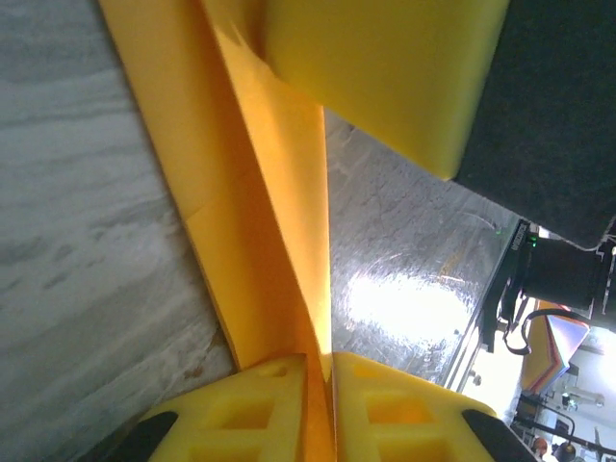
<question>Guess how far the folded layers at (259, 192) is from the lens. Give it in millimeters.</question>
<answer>Roughly 76mm from the viewpoint.</answer>
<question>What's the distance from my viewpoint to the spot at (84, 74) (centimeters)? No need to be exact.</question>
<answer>5cm from the camera.</answer>
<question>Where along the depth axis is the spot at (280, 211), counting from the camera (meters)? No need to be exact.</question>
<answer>0.08m or so.</answer>
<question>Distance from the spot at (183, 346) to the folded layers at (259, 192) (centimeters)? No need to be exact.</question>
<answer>It comes to 3cm.</answer>
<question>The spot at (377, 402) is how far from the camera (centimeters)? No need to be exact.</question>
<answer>Approximately 7cm.</answer>
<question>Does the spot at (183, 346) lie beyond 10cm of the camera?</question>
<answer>no</answer>
